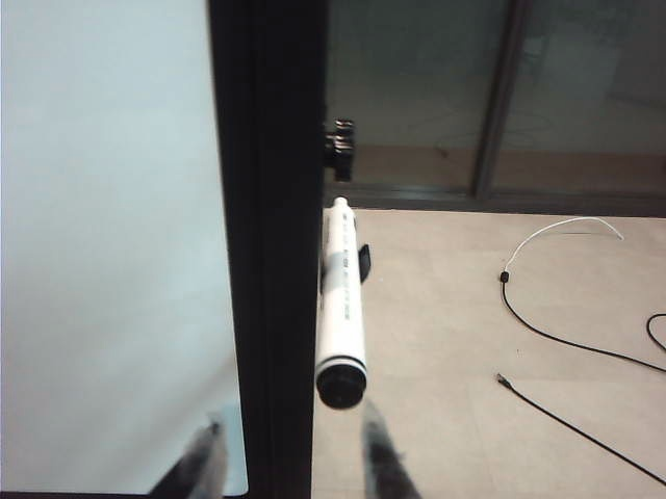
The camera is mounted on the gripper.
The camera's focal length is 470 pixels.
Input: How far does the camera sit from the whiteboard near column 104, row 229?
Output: ~7.1 in
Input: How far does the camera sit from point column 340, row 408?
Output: ~5.4 in
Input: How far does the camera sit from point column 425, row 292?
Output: ~60.4 in
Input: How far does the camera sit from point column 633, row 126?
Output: ~72.8 in
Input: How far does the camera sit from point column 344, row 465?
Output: ~39.9 in
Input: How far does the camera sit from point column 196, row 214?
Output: ~7.0 in
